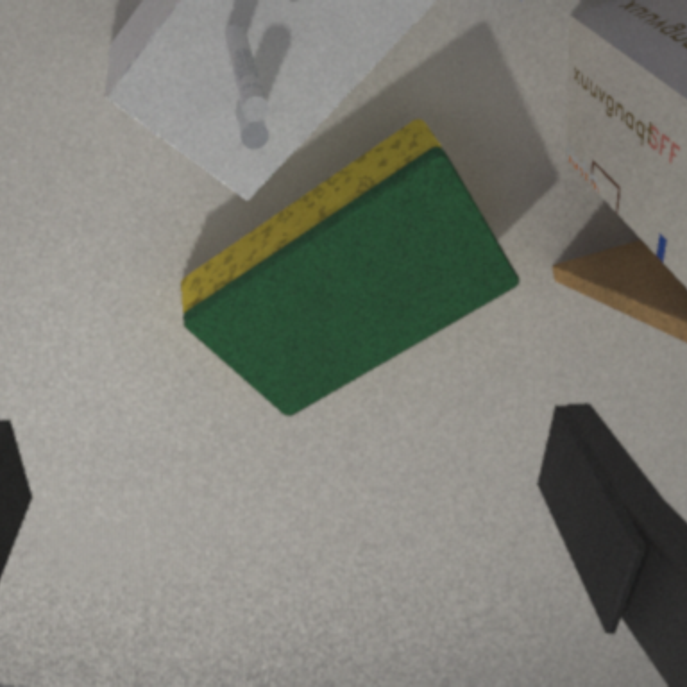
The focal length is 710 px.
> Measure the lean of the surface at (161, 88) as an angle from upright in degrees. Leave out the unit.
90
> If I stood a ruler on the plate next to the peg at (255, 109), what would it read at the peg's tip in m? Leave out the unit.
0.043
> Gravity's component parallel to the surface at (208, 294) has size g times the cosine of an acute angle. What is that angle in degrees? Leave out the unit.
2
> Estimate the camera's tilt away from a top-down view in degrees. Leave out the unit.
44
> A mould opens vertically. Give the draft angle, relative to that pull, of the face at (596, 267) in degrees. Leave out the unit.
28
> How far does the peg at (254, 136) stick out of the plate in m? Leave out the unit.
0.014
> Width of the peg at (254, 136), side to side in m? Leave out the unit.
0.007
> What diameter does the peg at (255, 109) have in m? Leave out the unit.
0.005
